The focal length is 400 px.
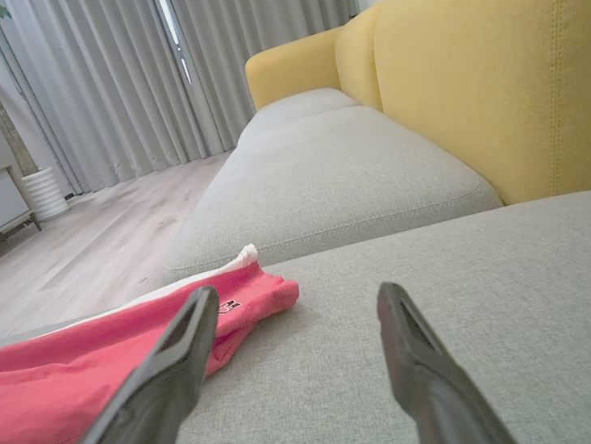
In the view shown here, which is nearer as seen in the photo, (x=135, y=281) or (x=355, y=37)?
(x=135, y=281)

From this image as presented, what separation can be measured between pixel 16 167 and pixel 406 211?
333.0 centimetres

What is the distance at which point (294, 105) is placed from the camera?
2073 millimetres

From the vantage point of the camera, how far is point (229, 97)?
3551 mm

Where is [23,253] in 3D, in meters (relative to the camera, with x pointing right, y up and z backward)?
(-1.649, -0.192, -2.371)

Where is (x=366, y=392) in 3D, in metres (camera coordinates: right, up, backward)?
(0.041, -0.099, -0.222)

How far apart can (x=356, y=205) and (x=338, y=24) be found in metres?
3.176

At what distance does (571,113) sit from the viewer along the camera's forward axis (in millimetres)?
496

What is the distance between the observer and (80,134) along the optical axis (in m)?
3.643

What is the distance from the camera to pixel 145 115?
11.811 feet

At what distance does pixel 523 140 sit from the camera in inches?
21.84

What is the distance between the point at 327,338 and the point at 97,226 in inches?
99.63

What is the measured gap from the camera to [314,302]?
329mm

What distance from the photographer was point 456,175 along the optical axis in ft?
2.053

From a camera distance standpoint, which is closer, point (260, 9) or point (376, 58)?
point (376, 58)

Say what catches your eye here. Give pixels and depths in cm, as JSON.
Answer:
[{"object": "shorts", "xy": [43, 394], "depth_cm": 24.9}, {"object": "grey seat", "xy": [581, 331], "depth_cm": 22.7}]

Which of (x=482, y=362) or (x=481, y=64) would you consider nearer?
(x=482, y=362)

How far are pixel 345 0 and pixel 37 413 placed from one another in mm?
3643
